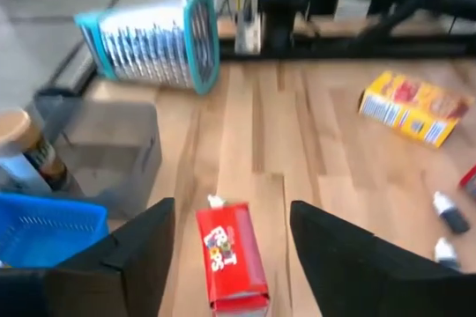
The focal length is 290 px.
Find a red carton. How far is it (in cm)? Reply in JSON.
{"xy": [237, 286], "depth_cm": 17.7}
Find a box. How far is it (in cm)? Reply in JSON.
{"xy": [415, 106], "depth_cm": 39.0}
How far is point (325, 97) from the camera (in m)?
0.482
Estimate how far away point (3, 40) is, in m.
2.614
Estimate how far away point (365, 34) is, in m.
0.526
